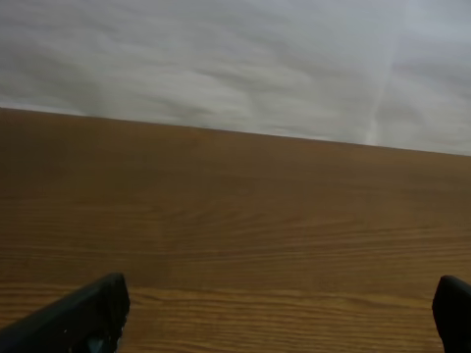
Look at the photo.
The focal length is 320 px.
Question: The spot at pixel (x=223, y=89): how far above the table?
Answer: It's 3.2 inches up.

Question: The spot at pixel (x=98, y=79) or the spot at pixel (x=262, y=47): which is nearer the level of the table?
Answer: The spot at pixel (x=98, y=79) is lower.

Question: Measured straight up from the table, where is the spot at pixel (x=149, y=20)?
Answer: It's 7.3 inches up.

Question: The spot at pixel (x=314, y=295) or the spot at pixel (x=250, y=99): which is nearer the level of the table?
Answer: The spot at pixel (x=314, y=295) is lower.

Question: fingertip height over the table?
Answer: I'd estimate 6.9 inches.

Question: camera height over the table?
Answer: The camera is at 10.0 inches.

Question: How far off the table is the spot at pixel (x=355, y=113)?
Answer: Its height is 2.5 inches.

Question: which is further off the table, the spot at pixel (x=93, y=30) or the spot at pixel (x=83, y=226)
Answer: It's the spot at pixel (x=93, y=30).

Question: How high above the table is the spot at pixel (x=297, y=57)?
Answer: Its height is 6.2 inches.

